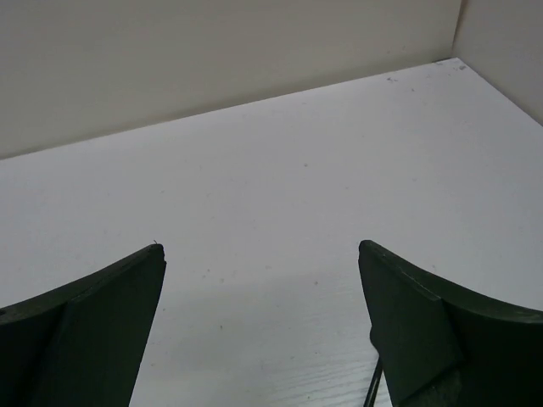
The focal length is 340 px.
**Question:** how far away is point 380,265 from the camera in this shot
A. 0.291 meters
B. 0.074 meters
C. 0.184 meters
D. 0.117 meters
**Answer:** D

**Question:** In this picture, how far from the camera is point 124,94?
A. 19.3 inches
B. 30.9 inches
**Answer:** A

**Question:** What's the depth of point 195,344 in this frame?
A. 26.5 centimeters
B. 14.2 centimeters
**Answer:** A

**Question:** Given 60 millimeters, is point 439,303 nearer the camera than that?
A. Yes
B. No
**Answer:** B

